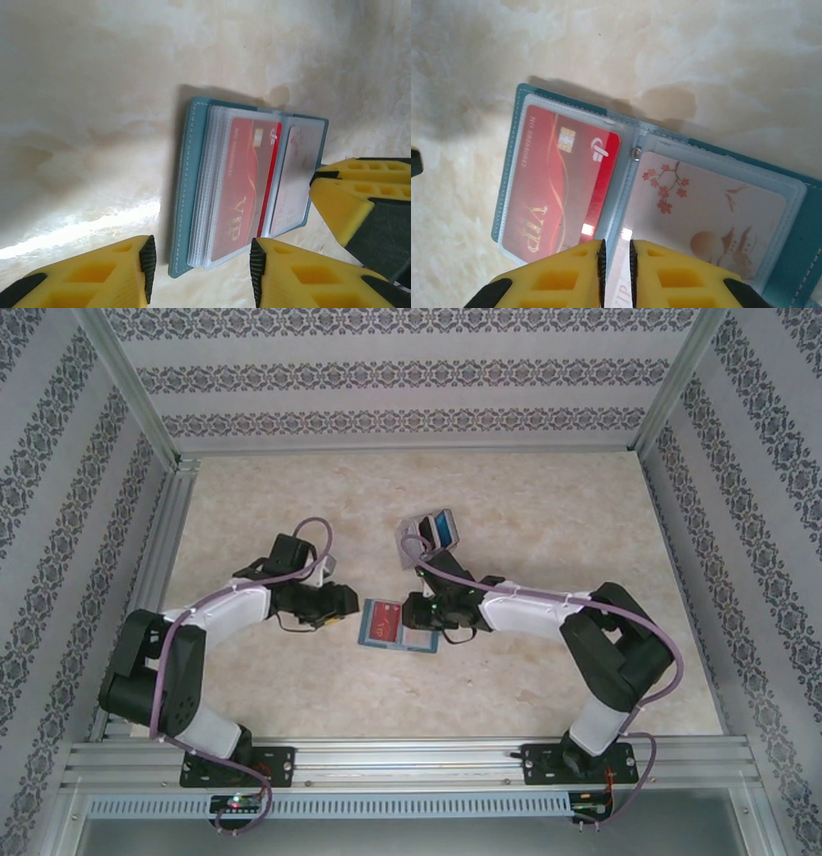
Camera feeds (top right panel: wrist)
Using depth, how far is the surface at 508,205 from the thin pale strip at 616,252?
approximately 0.068 m
which is deeper the surface at 508,205 or the pale blossom-print insert at 713,217
the surface at 508,205
what is distance of the thin pale strip at 616,252 to the camera
approximately 0.117 m
What distance is there between the pale blossom-print insert at 713,217 and the surface at 608,165?
approximately 0.048 m
